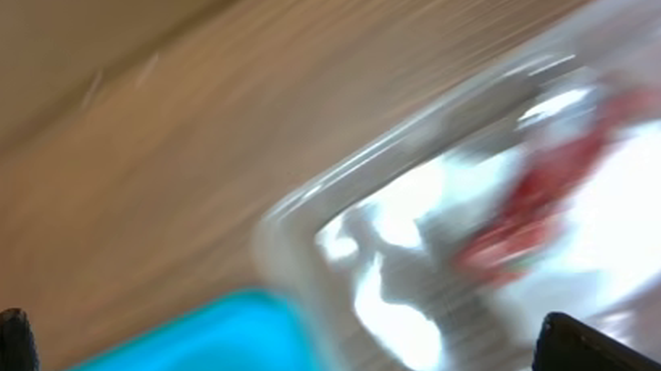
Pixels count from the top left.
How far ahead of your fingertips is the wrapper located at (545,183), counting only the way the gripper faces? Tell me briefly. Roughly 19.3cm.
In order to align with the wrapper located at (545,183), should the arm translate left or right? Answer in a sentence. That's right.
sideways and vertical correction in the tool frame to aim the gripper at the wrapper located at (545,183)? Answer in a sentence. It's 15.0cm right and 7.2cm down in the gripper's frame.
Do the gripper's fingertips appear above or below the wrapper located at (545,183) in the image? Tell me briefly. In the image, the gripper's fingertips are below the wrapper located at (545,183).
